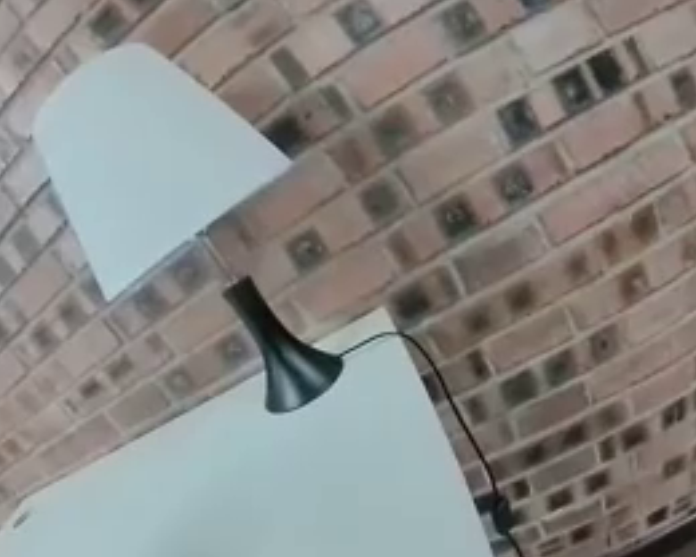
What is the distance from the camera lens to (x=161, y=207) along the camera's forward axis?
280 mm

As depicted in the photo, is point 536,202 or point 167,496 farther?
point 536,202

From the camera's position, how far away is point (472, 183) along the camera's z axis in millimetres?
503

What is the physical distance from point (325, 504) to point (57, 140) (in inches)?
14.10

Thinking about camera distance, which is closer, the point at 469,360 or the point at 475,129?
the point at 475,129

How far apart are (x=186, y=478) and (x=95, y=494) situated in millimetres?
208

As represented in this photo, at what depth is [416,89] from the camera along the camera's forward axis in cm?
47.5

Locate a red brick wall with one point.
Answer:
(539, 57)

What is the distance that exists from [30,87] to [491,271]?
622mm

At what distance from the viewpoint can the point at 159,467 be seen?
414 mm

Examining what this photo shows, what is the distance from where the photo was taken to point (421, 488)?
9.04 inches

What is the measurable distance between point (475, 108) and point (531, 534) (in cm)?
65.8

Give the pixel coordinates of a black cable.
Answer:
[504, 526]

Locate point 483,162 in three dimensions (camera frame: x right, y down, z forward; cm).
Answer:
(15.6, -13.4, 49.8)

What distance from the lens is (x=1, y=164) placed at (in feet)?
1.422

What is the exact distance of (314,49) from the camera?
45.4cm

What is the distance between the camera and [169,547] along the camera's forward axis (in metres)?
0.264

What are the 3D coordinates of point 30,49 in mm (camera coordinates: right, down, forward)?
(-365, -329, 407)

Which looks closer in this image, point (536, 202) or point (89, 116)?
point (89, 116)
